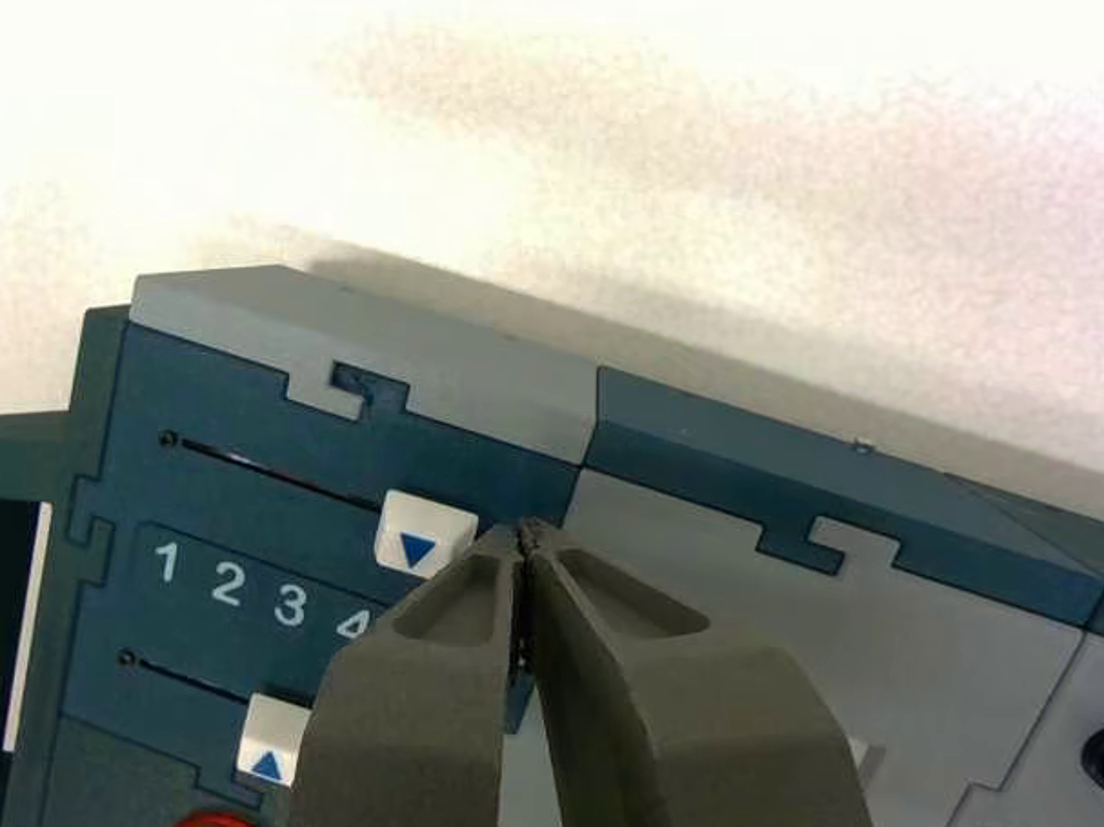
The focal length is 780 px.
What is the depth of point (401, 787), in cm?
6.6
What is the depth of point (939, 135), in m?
0.204
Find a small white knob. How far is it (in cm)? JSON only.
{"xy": [426, 533], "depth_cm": 14.9}
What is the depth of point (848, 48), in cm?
20.4
